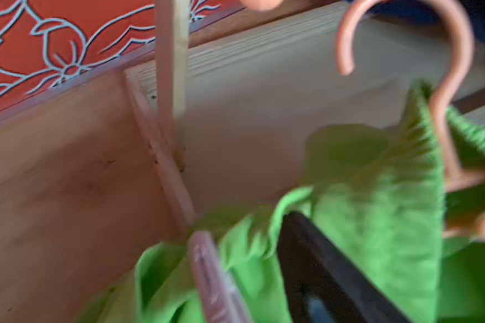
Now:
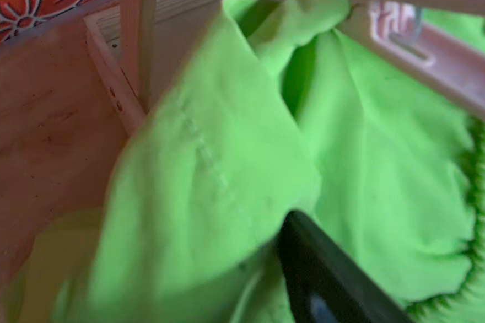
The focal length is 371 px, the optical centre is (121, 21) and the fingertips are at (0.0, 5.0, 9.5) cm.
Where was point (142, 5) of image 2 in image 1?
[173, 69]
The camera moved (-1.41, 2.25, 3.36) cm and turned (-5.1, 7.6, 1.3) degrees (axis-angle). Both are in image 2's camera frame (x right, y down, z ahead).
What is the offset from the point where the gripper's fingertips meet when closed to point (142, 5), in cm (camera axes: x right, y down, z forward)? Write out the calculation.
Match in image 1: (173, 69)
Lens distortion: small, but non-square pixels can throw off triangulation
Depth ~ 32.5 cm
Right of the camera = (x - centre x) * depth / focal length = (142 - 121) * 32.5 / 371 = 1.8 cm
Down from the camera = (y - centre y) * depth / focal length = (5 - 21) * 32.5 / 371 = -1.4 cm
Offset = (right, down, depth) - fingertips = (1.8, -1.4, 32.5) - (0.0, 5.0, 9.5) = (1.8, -6.4, 23.0) cm
Would closing now pinch that exact spot? no
